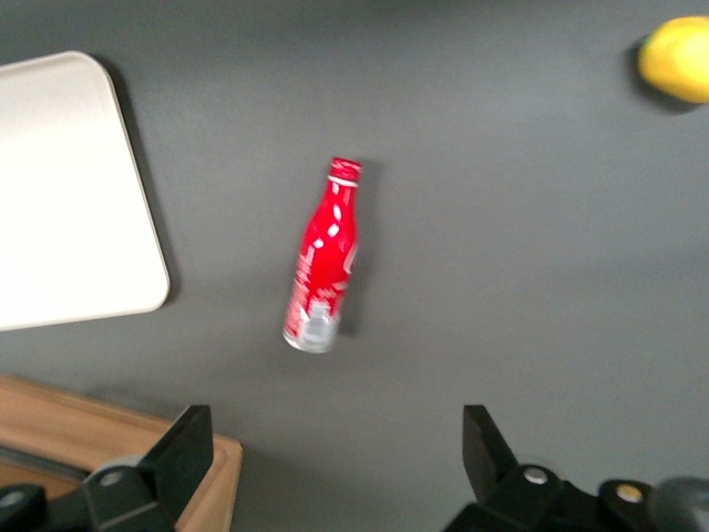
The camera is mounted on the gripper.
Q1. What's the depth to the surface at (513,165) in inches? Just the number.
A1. 15.5

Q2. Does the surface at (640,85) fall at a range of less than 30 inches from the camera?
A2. yes

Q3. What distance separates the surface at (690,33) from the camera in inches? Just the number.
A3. 12.8

